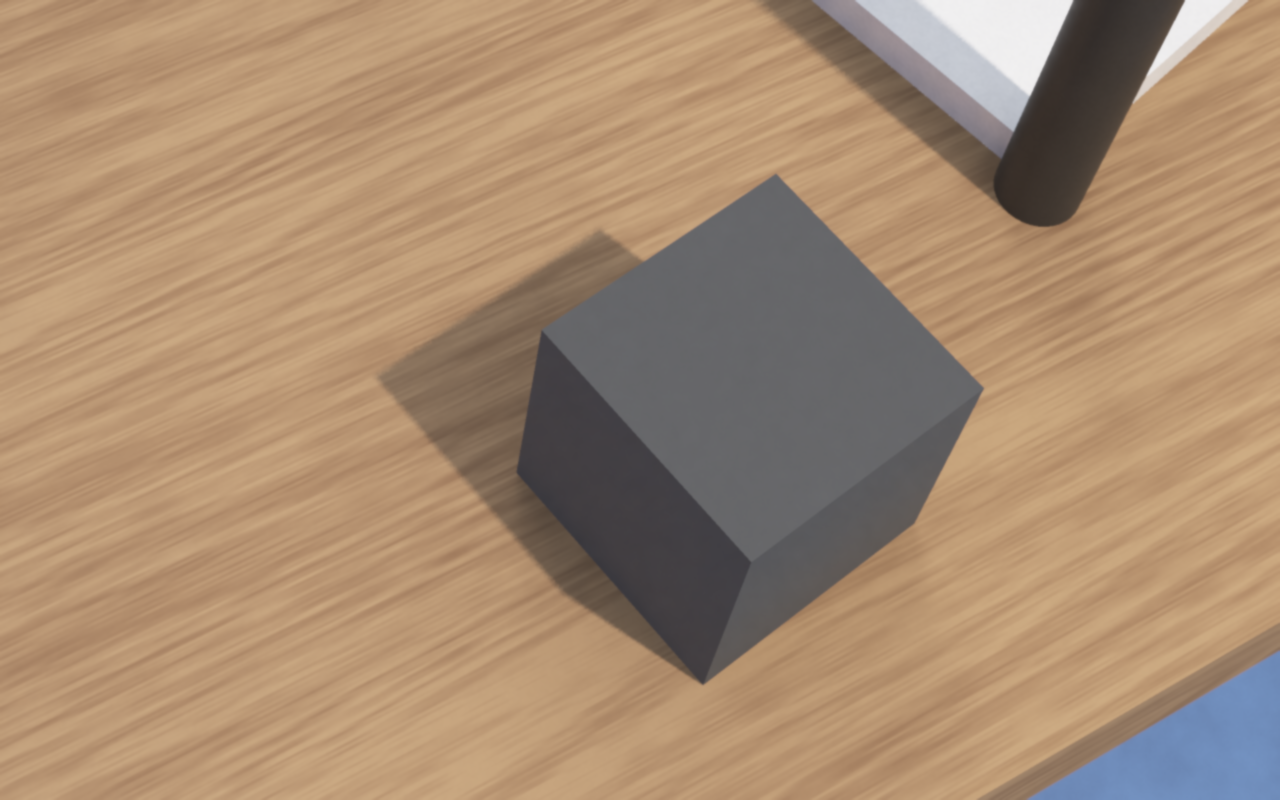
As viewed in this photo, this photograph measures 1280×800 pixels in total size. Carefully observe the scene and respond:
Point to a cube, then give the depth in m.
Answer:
(740, 424), 0.346 m

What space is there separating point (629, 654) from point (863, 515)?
44mm

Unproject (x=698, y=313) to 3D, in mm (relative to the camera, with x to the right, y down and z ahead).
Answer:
(8, -13, 354)

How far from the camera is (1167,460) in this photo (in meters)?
0.405

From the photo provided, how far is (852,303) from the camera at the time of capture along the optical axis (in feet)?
1.174

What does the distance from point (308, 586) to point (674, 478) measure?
0.223ft

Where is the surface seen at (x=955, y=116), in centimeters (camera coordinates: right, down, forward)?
(5.6, -5.0, 43.2)

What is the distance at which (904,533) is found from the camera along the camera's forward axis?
1.288ft

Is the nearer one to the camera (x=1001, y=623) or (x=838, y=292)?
(x=838, y=292)

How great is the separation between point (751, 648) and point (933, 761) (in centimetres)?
3.3

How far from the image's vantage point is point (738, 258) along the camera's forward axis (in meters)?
0.359

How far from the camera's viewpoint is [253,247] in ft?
1.321

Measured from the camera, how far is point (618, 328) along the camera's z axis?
0.351 metres

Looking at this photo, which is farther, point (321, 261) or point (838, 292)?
point (321, 261)

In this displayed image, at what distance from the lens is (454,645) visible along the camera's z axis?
0.374 m

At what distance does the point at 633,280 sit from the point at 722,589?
47 mm

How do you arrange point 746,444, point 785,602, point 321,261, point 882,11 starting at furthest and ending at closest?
point 882,11 → point 321,261 → point 785,602 → point 746,444

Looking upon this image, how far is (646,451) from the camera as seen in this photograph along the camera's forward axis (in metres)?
0.343
